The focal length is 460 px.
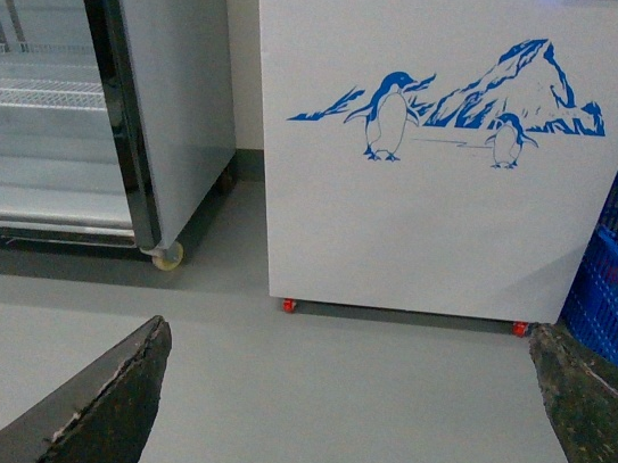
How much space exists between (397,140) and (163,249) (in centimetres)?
53.2

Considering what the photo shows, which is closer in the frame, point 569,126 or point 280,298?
point 569,126

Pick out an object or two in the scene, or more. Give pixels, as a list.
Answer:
- glass-door cabinet (163, 109)

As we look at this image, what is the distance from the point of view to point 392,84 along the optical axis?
0.638 meters

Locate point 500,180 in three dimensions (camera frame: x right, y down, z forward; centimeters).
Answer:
(28.8, -7.7, 68.3)

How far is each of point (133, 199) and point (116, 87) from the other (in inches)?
7.79

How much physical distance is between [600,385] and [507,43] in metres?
0.619

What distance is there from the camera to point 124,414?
0.261 feet

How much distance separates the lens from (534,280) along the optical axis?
761 millimetres

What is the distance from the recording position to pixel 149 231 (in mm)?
840

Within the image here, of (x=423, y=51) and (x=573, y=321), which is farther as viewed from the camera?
(x=573, y=321)

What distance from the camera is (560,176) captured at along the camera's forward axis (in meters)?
0.668

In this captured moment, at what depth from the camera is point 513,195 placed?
692mm

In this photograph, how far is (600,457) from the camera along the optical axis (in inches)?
3.06

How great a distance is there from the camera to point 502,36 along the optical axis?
0.591 meters

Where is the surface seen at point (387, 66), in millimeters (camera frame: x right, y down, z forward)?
(108, -227, 628)

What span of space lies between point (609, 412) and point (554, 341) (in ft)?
0.058

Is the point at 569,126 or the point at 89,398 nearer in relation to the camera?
the point at 89,398
